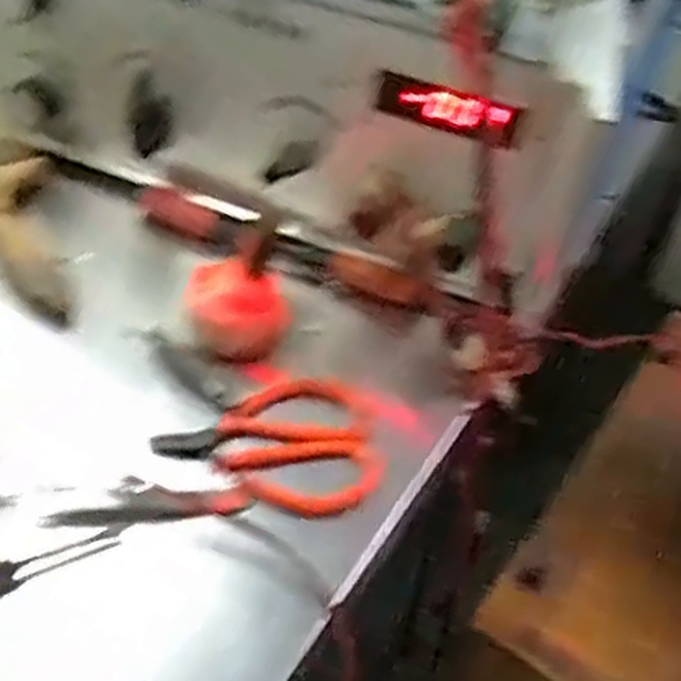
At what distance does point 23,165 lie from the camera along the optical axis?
22.43 inches

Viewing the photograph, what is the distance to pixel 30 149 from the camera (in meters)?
0.59

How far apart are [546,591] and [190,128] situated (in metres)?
0.35

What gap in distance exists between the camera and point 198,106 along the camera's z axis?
1.778ft

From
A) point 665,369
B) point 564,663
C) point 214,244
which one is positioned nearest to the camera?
point 564,663

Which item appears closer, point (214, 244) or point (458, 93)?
point (458, 93)

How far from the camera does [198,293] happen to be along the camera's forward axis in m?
0.48

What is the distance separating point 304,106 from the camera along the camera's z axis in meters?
0.51

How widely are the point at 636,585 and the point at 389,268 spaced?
0.764 ft

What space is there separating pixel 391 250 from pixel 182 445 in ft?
0.56

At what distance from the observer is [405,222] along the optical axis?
510mm

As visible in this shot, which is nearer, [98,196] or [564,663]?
[564,663]

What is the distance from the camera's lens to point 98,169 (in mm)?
593

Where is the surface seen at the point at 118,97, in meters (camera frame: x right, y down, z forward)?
(-0.138, -0.152, 0.561)

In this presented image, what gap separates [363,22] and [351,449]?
0.21 meters

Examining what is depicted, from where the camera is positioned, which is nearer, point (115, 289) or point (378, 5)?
point (378, 5)

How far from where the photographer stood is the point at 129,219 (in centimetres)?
58.7

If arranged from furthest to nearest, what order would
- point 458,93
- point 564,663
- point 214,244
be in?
point 214,244
point 564,663
point 458,93

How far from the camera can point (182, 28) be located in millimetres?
509

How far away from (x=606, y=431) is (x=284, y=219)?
0.28 metres

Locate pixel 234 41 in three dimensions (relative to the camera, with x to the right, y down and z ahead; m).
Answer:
(-0.059, -0.165, 0.499)

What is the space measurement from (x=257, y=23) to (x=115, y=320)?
232 millimetres

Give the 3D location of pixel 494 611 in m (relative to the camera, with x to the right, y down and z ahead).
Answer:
(0.089, 0.157, 0.533)
